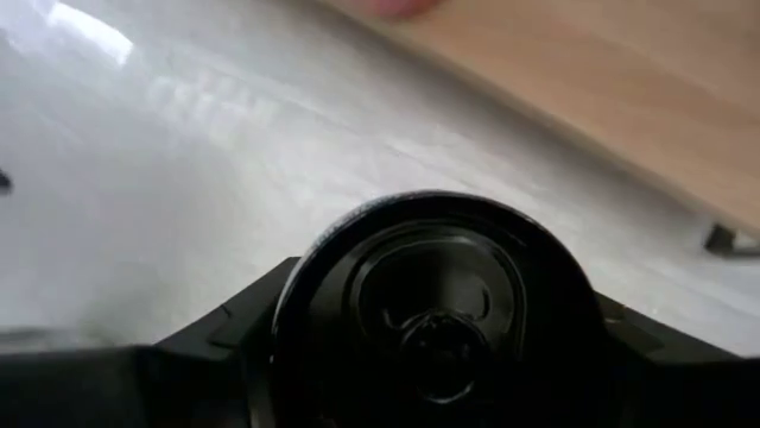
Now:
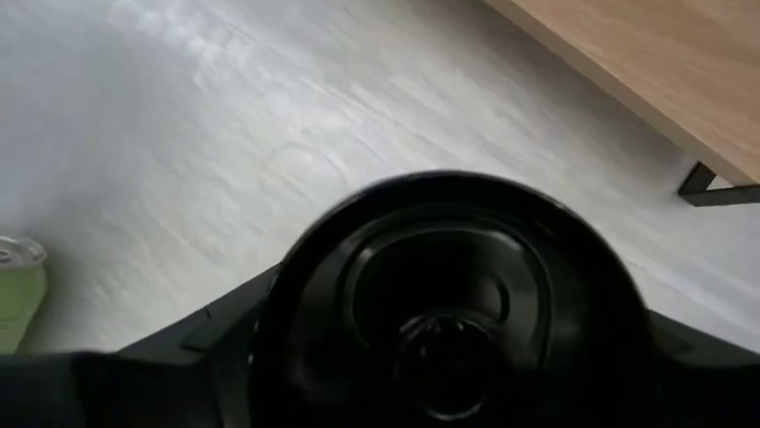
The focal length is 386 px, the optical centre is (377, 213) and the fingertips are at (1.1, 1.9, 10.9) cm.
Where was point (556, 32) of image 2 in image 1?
[543, 110]
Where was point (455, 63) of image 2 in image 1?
[466, 141]
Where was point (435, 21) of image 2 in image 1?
[440, 105]
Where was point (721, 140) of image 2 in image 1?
[720, 196]
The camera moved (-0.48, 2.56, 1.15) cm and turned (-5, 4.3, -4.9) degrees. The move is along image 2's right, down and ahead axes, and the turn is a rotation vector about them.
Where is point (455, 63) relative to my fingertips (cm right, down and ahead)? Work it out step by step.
Same point in image 1: (466, 141)
Lens distortion: small
Without the rotation = (466, 141) rotated by (5, -4.3, 4.9) degrees = (445, 114)
Disparity in y = 114 - 63 = 51 px
Pixels from centre = 114 - 213 = -99 px
Depth = (focal length * move down - pixels from centre * move ahead) / disparity = (386 * 2.56 - (-99) * 1.15) / 51 = (988.16 - (-113.85)) / 51 = 1102.01 / 51 = 21.6 cm
Right of the camera = (x - centre x) * depth / focal length = (455 - 377) * 21.6 / 386 = 4.4 cm
Down from the camera = (y - centre y) * depth / focal length = (63 - 213) * 21.6 / 386 = -8.4 cm
Offset = (right, down, depth) - fingertips = (4.4, -8.4, 21.6) - (1.1, 1.9, 10.9) = (3.3, -10.3, 10.7) cm
Between the fingers? no
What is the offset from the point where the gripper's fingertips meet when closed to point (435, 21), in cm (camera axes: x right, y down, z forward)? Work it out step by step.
Same point in image 1: (440, 105)
Lens distortion: small
Without the rotation = (440, 105) rotated by (5, -4.3, 4.9) degrees = (423, 74)
Disparity in y = 74 - 21 = 53 px
Pixels from centre = 74 - 213 = -139 px
Depth = (focal length * move down - pixels from centre * move ahead) / disparity = (386 * 2.56 - (-139) * 1.15) / 53 = (988.16 - (-159.85)) / 53 = 1148.01 / 53 = 21.7 cm
Right of the camera = (x - centre x) * depth / focal length = (435 - 377) * 21.7 / 386 = 3.3 cm
Down from the camera = (y - centre y) * depth / focal length = (21 - 213) * 21.7 / 386 = -10.8 cm
Offset = (right, down, depth) - fingertips = (3.3, -10.8, 21.7) - (1.1, 1.9, 10.9) = (2.2, -12.7, 10.8) cm
Between the fingers? no
